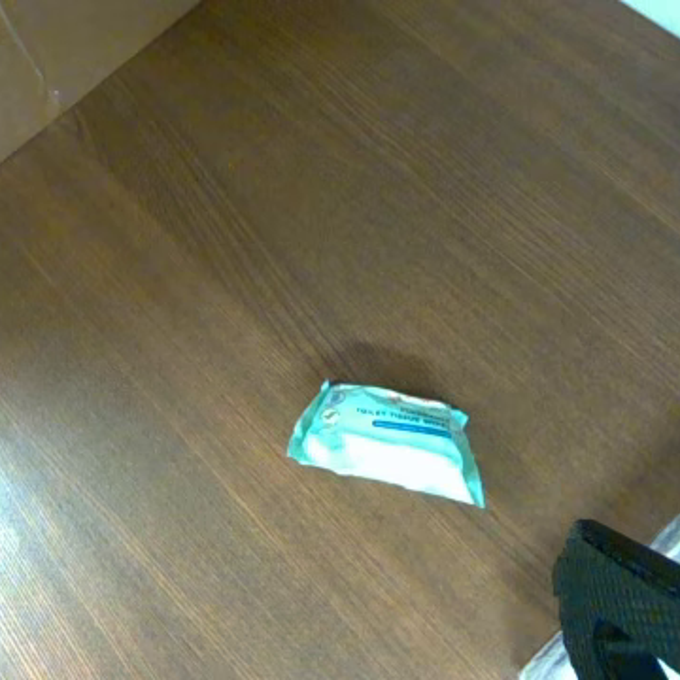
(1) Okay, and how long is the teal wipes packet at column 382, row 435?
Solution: 11.1 centimeters
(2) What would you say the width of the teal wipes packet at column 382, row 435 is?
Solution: 5.7 centimeters
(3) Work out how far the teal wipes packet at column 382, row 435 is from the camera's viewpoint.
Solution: 38.8 centimeters
